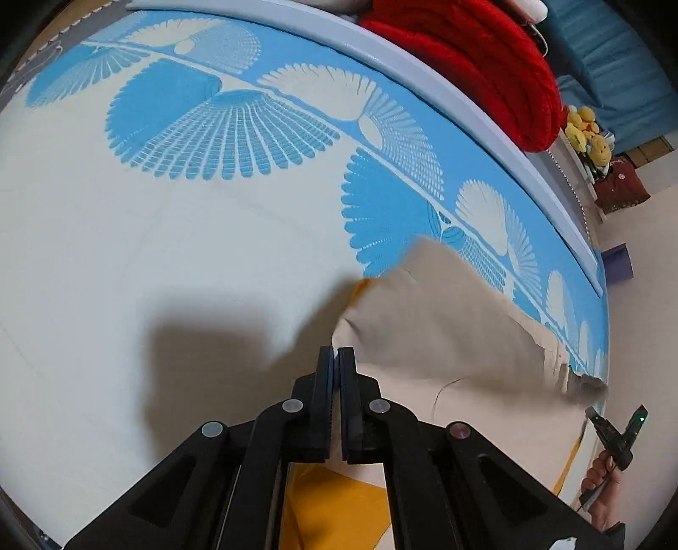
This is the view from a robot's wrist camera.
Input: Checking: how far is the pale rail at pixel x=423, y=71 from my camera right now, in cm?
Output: 34.5 cm
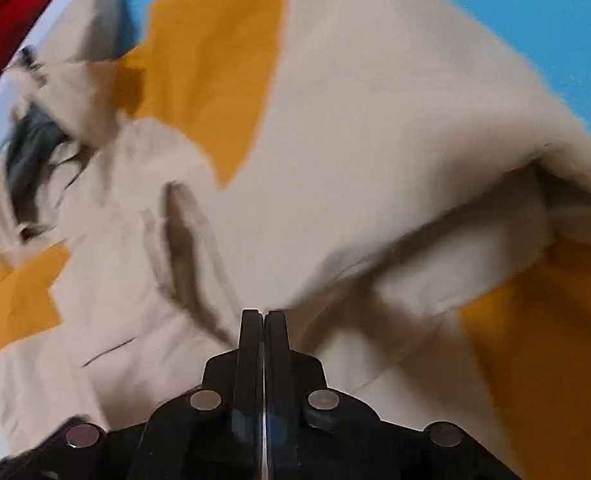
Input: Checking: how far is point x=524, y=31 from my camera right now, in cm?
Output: 16.6 cm
